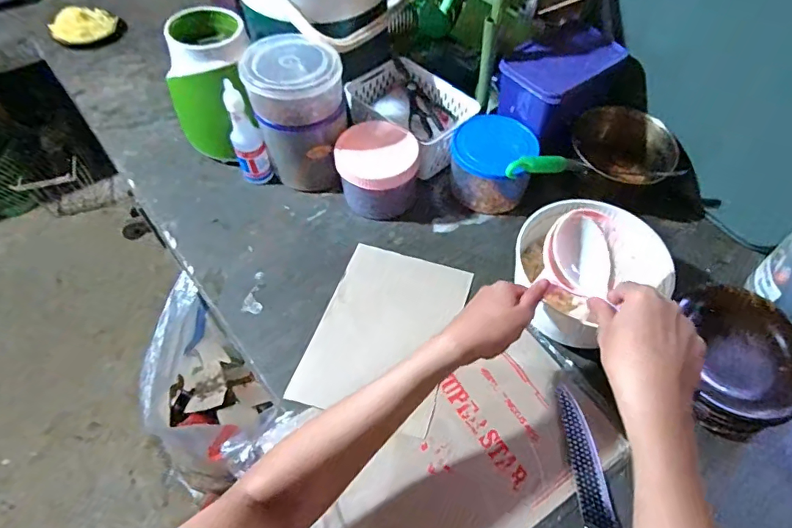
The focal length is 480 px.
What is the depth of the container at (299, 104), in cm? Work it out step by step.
Edge pixels: (287, 33), (305, 192)
True size ≈ 24.8 cm
Size in the image = √((305 - 287)² + (192 - 33)²) = 160 px
Distance = focal length × true size / size in the image = 480 × 24.8 / 160 = 74.4 cm
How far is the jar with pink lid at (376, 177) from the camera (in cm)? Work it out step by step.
Edge pixels: (376, 120), (376, 220)
True size ≈ 15.9 cm
Size in the image = 220 - 120 = 100 px
Distance = focal length × true size / size in the image = 480 × 15.9 / 100 = 76.3 cm
